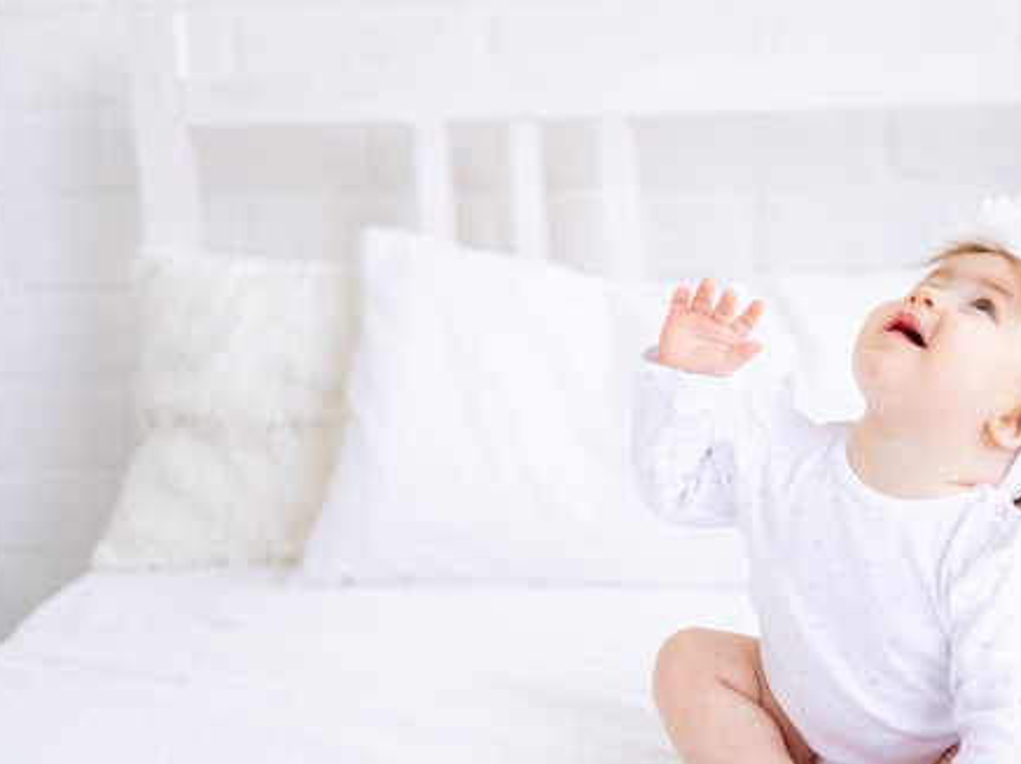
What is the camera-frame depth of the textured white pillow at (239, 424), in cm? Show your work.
Opposite edges: (245, 257), (203, 565)
True size across the view: about 31.1 cm
Size in the image = sqrt((245 - 203)^2 + (565 - 257)^2) = 311 px
Focal length: about 1560 px
Distance from the camera = focal length * true size / size in the image = 1560 * 31.1 / 311 = 156.0 cm
